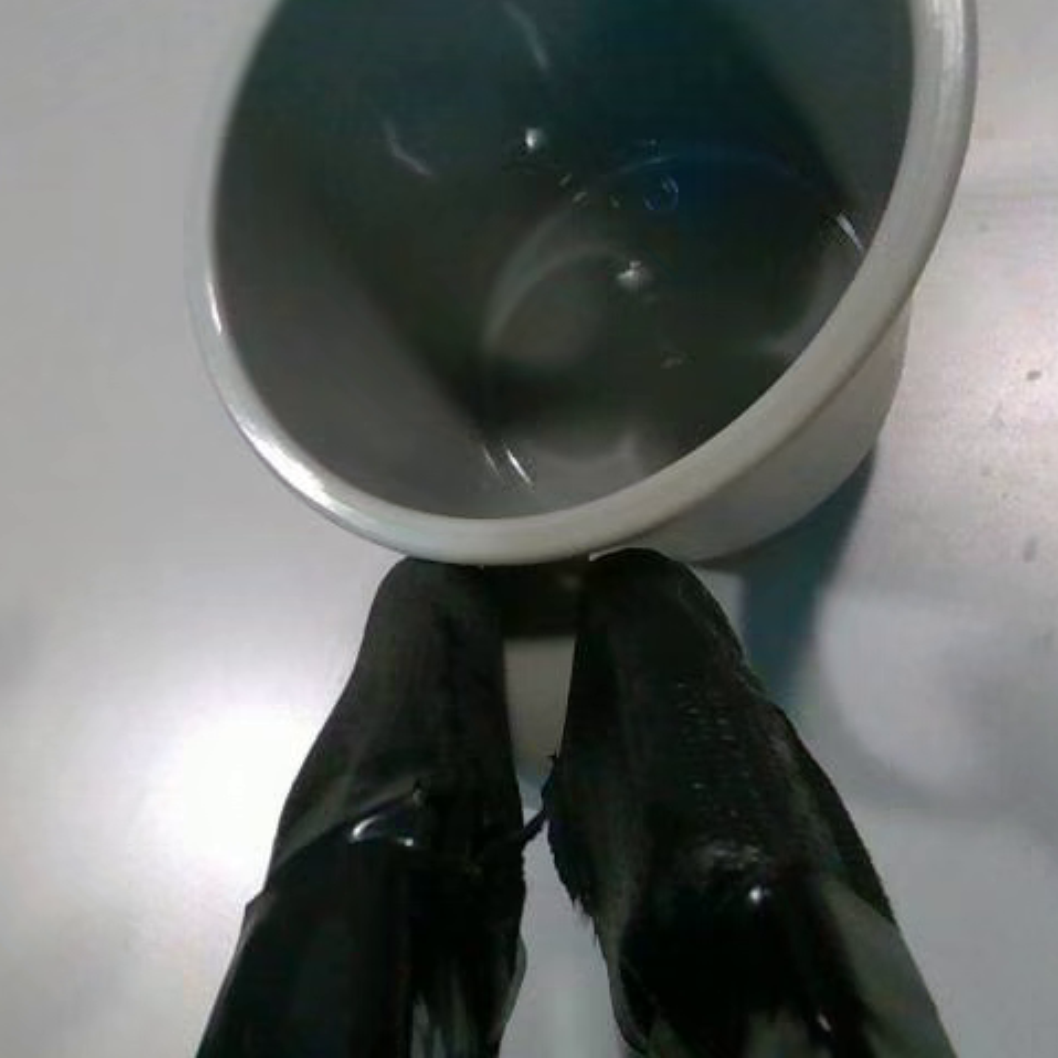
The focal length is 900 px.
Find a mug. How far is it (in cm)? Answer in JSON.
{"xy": [551, 272], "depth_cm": 15.4}
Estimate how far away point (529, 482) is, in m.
0.151
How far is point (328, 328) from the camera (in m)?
0.122
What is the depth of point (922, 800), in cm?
13.0
